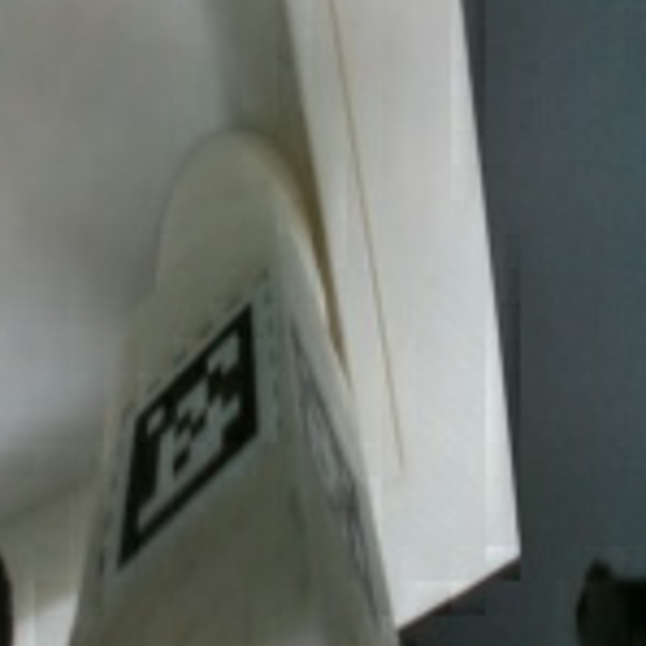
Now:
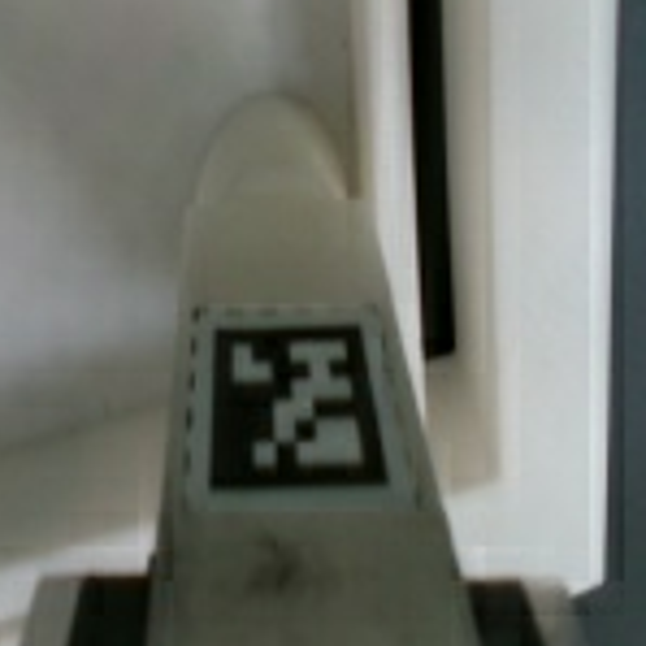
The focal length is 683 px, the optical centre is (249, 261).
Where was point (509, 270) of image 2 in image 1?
[393, 273]
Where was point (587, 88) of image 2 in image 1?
[445, 90]
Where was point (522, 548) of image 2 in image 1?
[437, 529]
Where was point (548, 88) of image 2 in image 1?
[409, 99]
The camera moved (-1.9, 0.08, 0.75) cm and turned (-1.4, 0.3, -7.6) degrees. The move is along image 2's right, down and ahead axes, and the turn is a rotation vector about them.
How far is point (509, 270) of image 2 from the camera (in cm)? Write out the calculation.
In image 1: (393, 273)
Lens distortion: small
With the camera's turn undone = (393, 273) rotated by (1.4, -0.3, 7.6) degrees = (387, 275)
Parallax in x = 387 - 509 = -122 px
Pixels from centre = 387 - 249 = 138 px
Depth = (focal length * move right - pixels from centre * move ahead) / parallax = (683 * (-1.9) - 138 * 0.75) / (-122) = (-1297.7 - 103.5) / (-122) = -1401.2 / (-122) = 11.5 cm
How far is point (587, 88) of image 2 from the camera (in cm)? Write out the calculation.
In image 1: (445, 90)
Lens distortion: small, but non-square pixels can throw off triangulation
Depth ~ 11.0 cm
